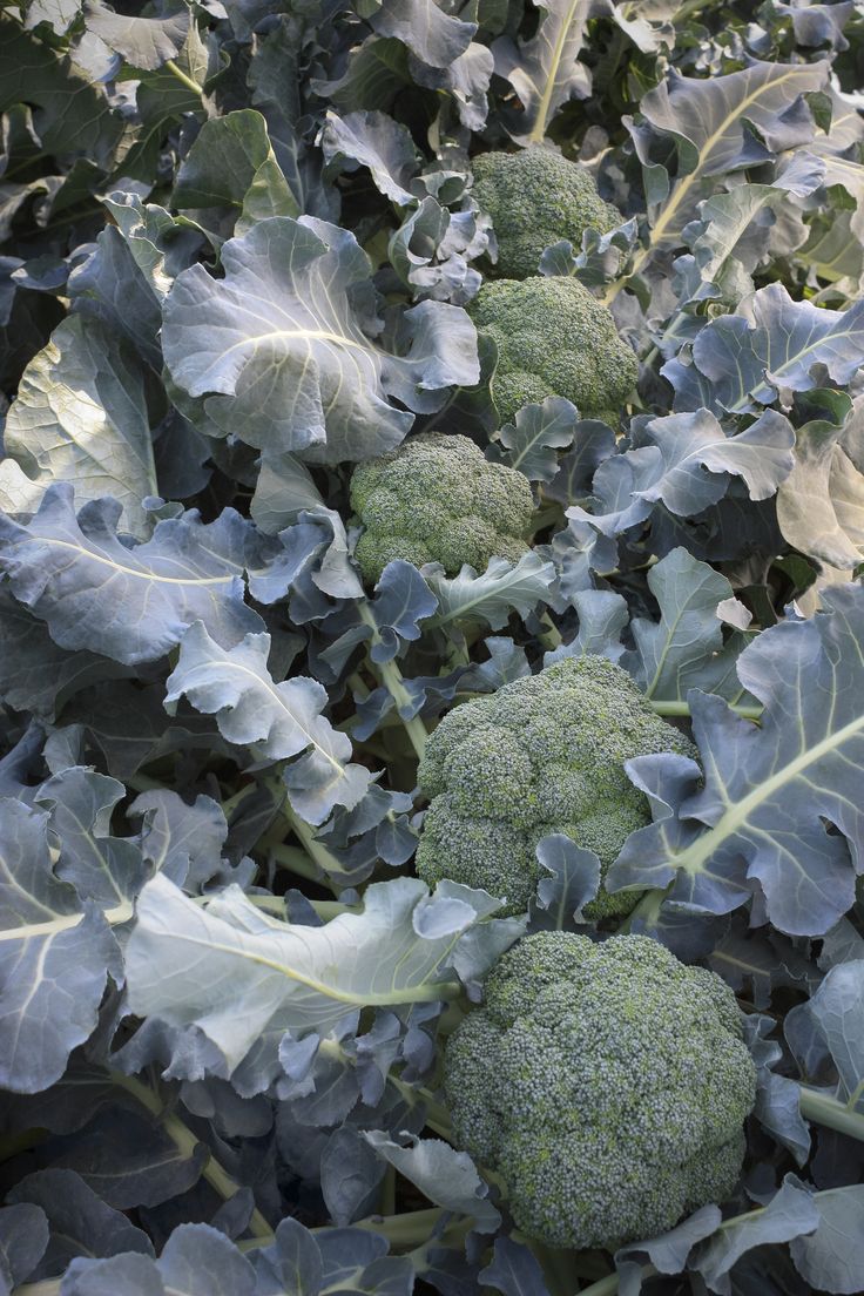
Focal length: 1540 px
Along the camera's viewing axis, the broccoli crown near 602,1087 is 31 inches out.
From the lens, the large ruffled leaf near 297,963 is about 30 inches away.
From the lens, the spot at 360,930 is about 31 inches away.
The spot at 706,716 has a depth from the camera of 36 inches.
